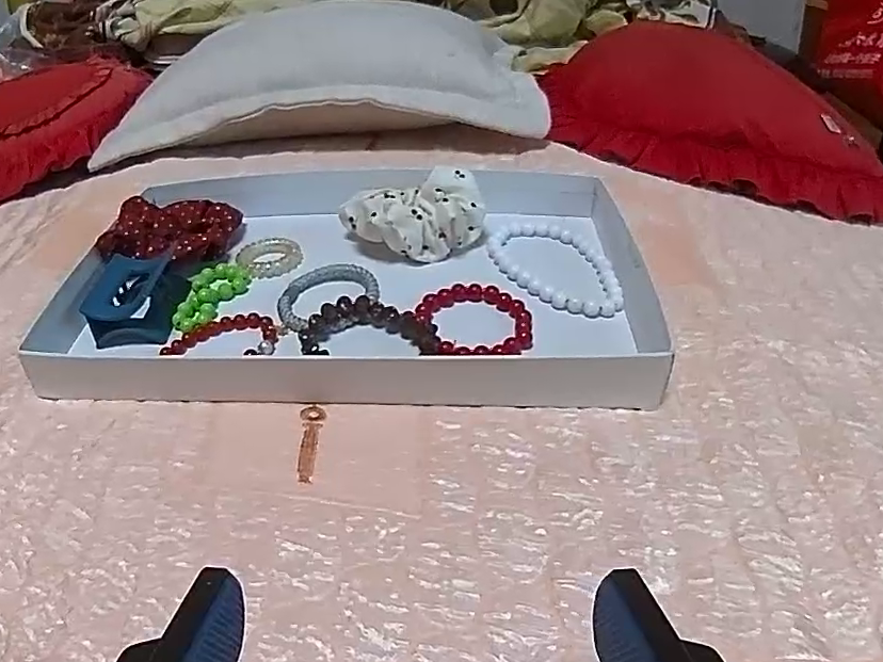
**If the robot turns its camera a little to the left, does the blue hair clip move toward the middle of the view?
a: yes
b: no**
a

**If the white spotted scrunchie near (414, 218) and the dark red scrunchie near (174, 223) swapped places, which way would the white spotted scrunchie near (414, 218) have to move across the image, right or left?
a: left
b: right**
a

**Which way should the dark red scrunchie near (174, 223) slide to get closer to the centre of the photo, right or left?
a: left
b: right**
b

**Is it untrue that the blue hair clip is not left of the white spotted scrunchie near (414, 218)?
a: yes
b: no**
a

